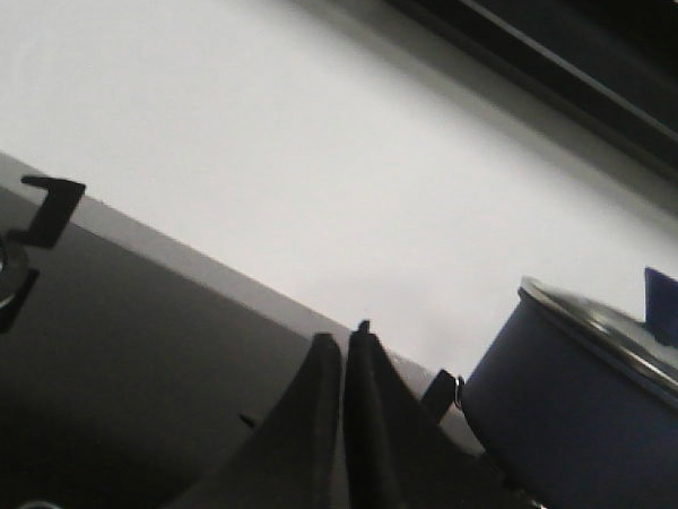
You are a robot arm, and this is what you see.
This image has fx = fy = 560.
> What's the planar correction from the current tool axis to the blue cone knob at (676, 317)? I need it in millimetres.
189 millimetres right, 93 millimetres down.
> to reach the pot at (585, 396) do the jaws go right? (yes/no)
Yes.
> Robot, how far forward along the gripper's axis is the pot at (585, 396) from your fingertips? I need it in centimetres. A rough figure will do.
Around 13 centimetres.
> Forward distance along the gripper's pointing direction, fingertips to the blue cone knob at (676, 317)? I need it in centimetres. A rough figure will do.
Around 18 centimetres.
